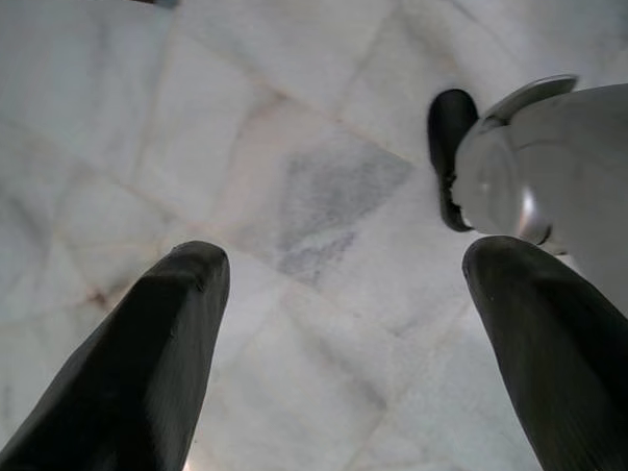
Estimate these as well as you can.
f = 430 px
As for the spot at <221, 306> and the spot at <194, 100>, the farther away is the spot at <194, 100>.
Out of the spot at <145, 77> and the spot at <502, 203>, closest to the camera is the spot at <502, 203>.
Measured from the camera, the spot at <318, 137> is 60 centimeters away.
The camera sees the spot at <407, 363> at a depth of 64 centimeters.
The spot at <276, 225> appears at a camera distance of 64 centimeters.
